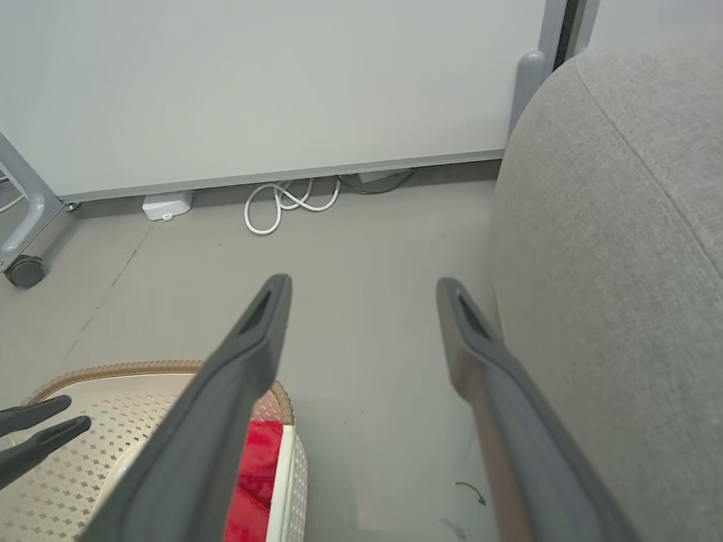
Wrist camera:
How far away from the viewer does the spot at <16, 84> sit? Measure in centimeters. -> 58.2 centimeters
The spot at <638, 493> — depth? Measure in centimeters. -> 14.4 centimeters
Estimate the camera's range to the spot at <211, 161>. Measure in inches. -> 27.1 inches
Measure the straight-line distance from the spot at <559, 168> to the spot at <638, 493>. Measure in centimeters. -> 19.5 centimeters
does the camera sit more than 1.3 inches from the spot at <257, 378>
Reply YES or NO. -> YES
